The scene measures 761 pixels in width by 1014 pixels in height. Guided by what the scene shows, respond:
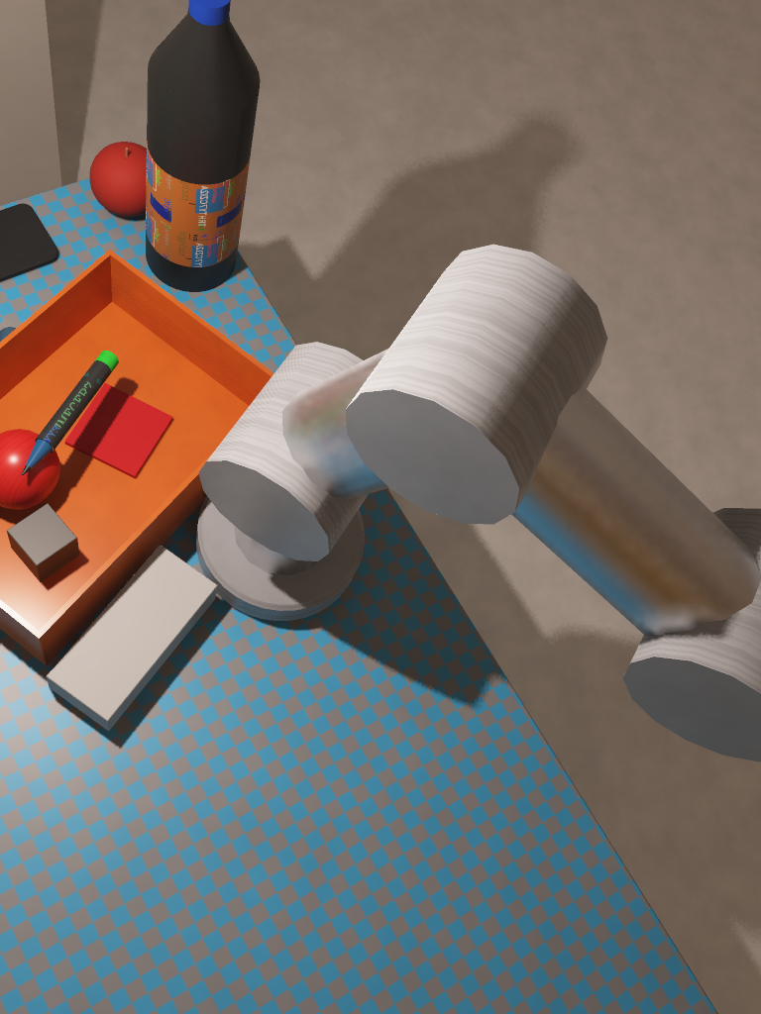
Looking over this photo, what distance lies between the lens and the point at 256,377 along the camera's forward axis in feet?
3.160

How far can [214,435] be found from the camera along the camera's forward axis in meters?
0.992

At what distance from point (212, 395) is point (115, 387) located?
0.087m

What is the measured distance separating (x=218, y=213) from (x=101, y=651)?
1.284 feet

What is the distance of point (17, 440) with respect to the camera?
0.881 m

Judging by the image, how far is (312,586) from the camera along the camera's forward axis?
3.007ft

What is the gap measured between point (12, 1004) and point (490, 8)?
6.575ft

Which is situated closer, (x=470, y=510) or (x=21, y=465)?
(x=470, y=510)

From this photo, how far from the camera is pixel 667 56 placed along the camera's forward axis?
7.294 ft

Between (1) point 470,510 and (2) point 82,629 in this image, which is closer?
(1) point 470,510

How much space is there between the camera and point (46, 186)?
1.601 m

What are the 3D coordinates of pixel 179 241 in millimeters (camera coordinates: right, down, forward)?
(-181, -240, 984)

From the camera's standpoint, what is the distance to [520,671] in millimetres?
1610

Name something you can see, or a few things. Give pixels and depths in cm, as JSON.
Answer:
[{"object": "tile", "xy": [119, 430], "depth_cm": 96.9}]

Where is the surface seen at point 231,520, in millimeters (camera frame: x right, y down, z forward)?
(-112, 10, 816)

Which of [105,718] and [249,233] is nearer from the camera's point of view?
[105,718]

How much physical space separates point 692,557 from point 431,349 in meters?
0.198

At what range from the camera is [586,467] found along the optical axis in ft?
2.001
